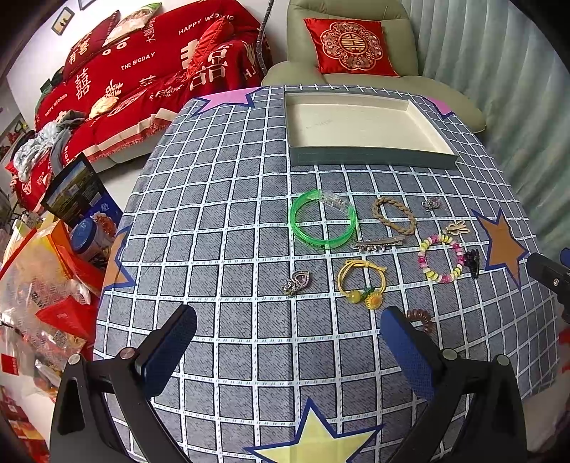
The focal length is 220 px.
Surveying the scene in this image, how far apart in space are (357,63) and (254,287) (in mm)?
1080

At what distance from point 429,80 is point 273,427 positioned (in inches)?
54.31

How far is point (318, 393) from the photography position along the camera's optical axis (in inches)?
6.51

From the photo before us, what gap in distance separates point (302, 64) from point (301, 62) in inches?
1.80

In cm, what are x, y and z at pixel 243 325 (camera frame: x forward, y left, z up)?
(20.1, 4.3, -7.9)

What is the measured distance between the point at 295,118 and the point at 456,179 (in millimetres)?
308

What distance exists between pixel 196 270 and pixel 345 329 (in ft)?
0.559

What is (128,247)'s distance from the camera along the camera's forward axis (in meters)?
0.249

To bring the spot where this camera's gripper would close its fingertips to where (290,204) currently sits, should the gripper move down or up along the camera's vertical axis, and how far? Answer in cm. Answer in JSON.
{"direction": "up", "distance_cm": 8.3}

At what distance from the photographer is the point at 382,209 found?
10.06 inches

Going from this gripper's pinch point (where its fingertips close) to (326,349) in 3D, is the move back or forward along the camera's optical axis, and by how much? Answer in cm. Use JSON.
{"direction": "forward", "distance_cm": 5.5}

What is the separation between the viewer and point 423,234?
0.235 m

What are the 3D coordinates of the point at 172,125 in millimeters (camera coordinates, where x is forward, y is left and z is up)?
(397, 261, 268)

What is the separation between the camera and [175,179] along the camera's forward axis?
1.002 feet

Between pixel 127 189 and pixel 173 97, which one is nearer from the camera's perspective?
pixel 173 97

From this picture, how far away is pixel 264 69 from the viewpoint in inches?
27.88

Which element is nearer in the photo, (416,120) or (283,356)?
(283,356)

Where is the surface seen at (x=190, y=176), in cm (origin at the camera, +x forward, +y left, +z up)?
(30.6, 15.1, 10.4)

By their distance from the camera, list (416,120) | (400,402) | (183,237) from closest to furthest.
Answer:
(400,402), (183,237), (416,120)

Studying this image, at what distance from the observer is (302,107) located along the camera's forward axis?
38.3 centimetres

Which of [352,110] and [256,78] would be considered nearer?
[352,110]

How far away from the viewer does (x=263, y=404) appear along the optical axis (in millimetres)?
162

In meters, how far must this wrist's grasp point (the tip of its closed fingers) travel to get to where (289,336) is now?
0.082

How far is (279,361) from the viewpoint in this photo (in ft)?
0.599

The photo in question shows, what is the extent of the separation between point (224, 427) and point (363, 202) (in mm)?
299

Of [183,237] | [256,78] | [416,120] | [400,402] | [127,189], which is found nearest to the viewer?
[400,402]

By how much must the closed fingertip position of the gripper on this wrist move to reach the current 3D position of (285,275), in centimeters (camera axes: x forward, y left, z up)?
(9.2, 0.2, 0.2)
